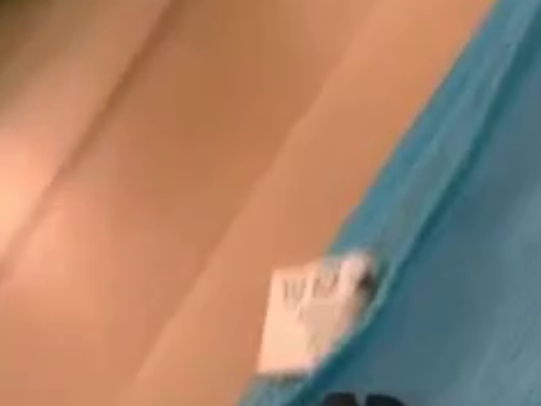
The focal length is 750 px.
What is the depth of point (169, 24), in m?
0.183
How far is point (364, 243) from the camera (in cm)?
14.1
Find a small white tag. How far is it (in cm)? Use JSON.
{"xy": [323, 289], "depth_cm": 14.0}
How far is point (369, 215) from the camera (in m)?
0.143
